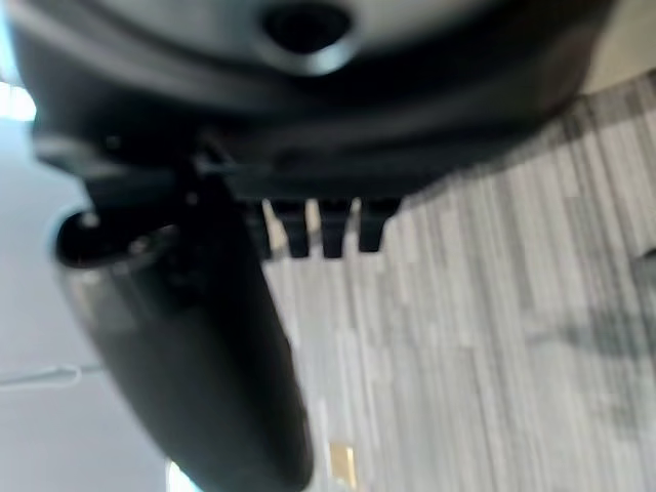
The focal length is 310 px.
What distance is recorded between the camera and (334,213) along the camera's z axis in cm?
13.6

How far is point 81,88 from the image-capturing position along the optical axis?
4.3 centimetres

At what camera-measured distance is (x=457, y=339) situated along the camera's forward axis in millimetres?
727

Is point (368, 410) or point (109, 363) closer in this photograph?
point (109, 363)

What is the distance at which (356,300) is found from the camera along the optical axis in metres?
1.025

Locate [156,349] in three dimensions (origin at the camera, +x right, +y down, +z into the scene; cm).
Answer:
(-3.5, 1.9, 6.4)

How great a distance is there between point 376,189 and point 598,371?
0.652 meters

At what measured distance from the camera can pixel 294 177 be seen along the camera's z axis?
66 millimetres

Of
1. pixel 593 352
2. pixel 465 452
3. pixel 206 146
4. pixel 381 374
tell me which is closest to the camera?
pixel 206 146

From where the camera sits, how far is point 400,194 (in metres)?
0.084

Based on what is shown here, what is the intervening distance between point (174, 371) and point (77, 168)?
1.72 inches

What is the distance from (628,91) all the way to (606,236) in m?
0.223

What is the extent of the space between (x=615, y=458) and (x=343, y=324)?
2.388 feet

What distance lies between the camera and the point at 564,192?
0.542 m

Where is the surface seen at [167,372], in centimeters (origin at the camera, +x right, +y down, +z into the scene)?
(-3.4, 2.5, 6.7)

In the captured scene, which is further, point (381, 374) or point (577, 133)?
point (381, 374)

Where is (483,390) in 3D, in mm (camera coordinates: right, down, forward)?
(344, 295, 683)

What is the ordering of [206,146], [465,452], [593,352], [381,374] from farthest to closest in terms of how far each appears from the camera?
1. [381,374]
2. [465,452]
3. [593,352]
4. [206,146]

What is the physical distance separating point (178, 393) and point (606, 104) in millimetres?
696

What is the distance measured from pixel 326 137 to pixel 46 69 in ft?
0.130

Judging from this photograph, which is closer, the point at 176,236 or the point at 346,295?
the point at 176,236

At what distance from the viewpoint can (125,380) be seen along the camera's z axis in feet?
0.223

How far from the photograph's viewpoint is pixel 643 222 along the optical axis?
17.97 inches
